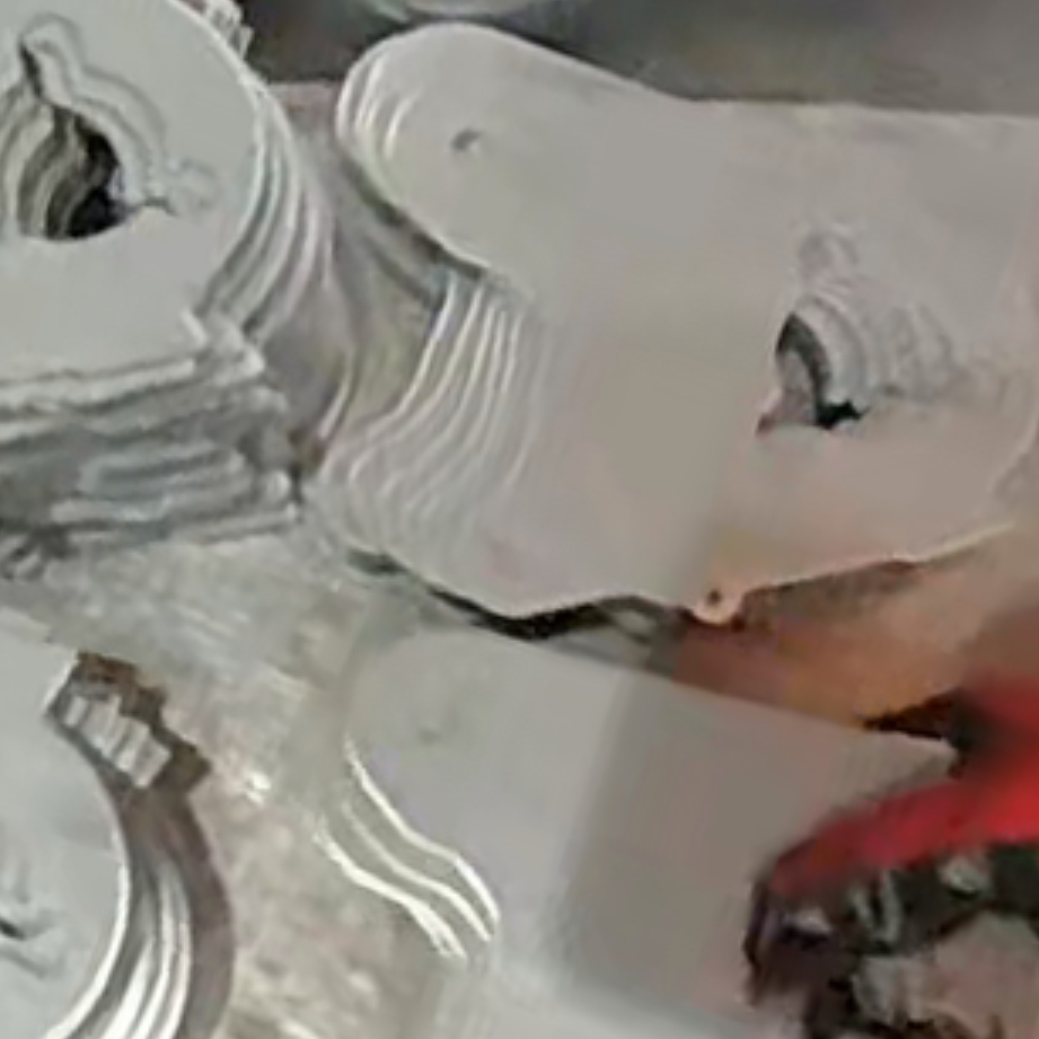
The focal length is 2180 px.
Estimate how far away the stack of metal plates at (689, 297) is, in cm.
52.3
